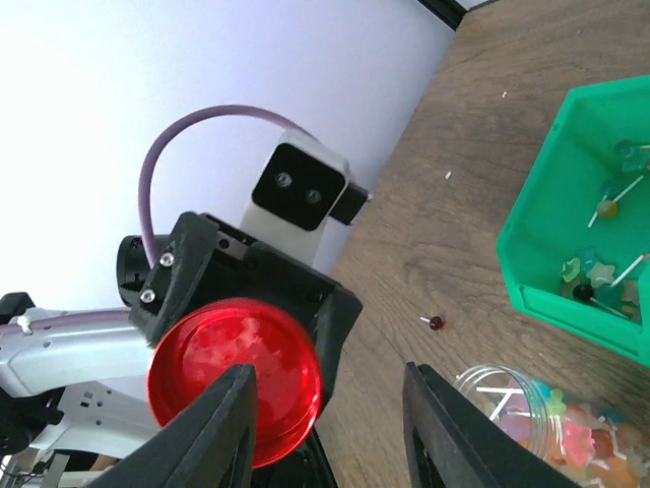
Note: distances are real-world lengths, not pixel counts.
Judging from the image, how far is pixel (x=470, y=427) from pixel (x=21, y=258)? Approximately 766 millimeters.
How far is pixel (x=33, y=128) from me, looking through this camera? 589 millimeters from the camera.
Find the distance between pixel (x=463, y=110) and pixel (x=33, y=128). About 644 millimeters.
Camera-wise, pixel (x=21, y=258) or pixel (x=538, y=179), which is closer? Pixel (x=538, y=179).
